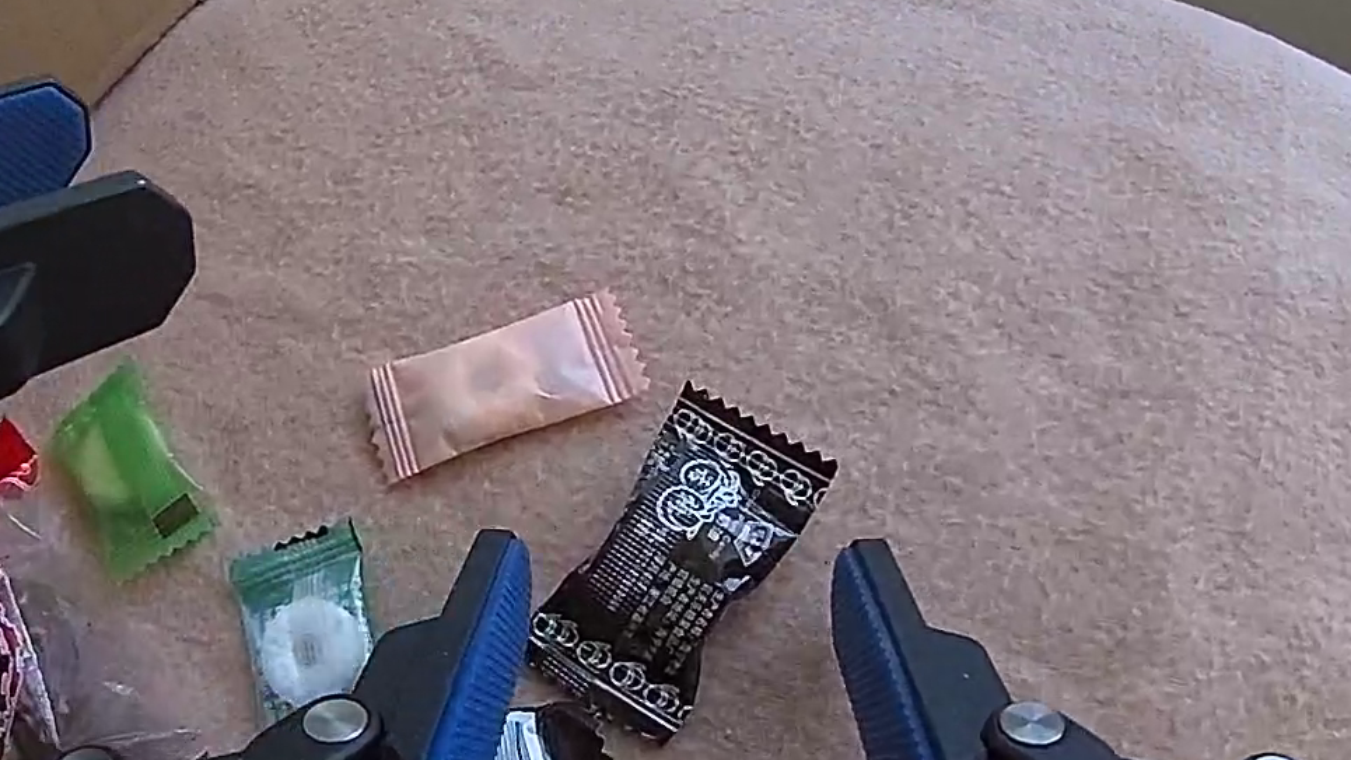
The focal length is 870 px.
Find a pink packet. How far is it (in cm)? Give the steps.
Position in the image: (499, 399)
Edge pixels: (371, 430), (632, 338)
Size in the image = sqrt((632 - 371)**2 + (430 - 338)**2) = 277 px
Actual size ~ 4.9 cm
Distance = focal length * actual size / size in the image = 870 * 4.9 / 277 = 15.4 cm
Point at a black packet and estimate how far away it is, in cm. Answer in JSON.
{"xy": [685, 573], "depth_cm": 12.6}
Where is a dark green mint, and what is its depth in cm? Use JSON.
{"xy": [300, 617], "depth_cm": 12.7}
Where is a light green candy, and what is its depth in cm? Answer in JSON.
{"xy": [126, 470], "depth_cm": 13.9}
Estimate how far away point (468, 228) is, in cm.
17.0
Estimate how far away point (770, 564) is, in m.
0.128
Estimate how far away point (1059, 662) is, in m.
0.122
